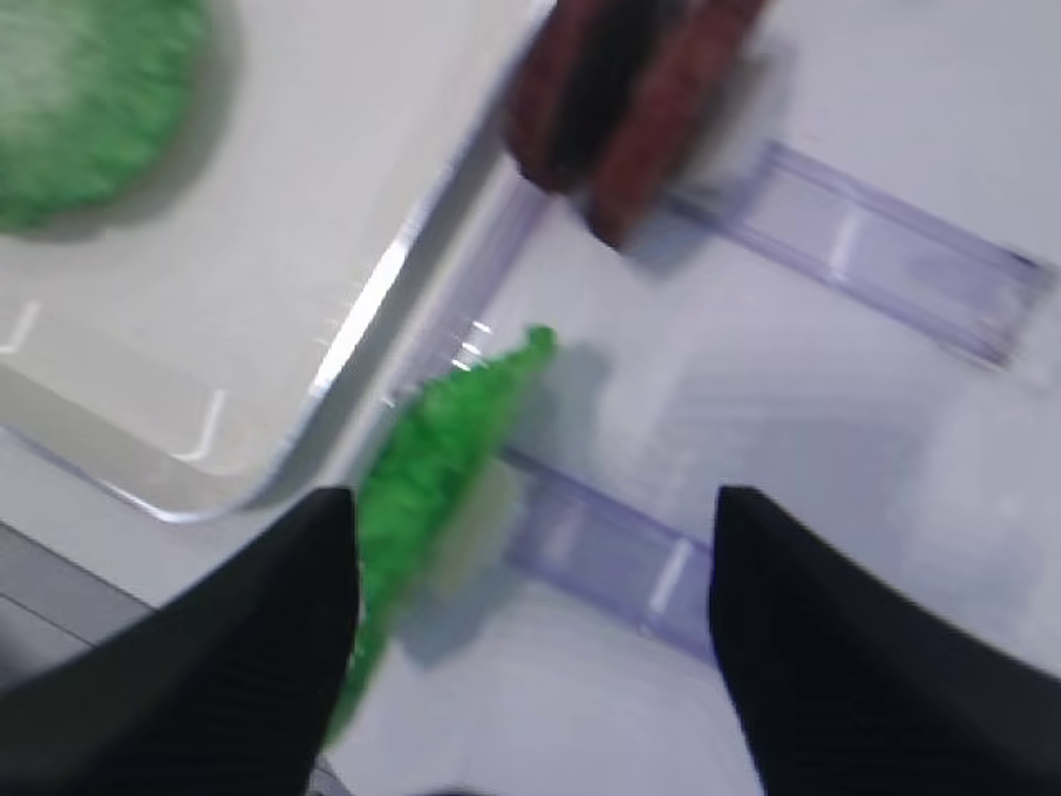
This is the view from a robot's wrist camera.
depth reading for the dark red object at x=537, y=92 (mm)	179
